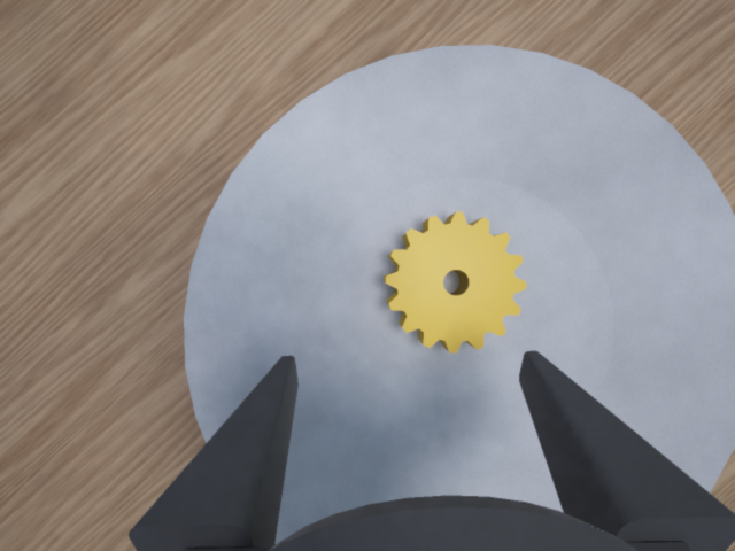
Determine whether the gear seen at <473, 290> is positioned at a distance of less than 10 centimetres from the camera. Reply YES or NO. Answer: NO
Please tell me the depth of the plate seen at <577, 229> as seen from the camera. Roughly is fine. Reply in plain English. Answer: 19 centimetres, roughly.
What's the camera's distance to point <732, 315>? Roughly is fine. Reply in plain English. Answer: Approximately 18 centimetres.
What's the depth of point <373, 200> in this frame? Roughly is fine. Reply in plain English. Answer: 19 centimetres, roughly.
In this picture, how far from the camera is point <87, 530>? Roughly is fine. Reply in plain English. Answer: Point <87, 530> sits about 19 centimetres away.
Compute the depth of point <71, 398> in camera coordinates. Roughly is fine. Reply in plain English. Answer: Looks like 19 centimetres.
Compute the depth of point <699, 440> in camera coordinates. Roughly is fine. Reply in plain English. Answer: Maybe 18 centimetres.
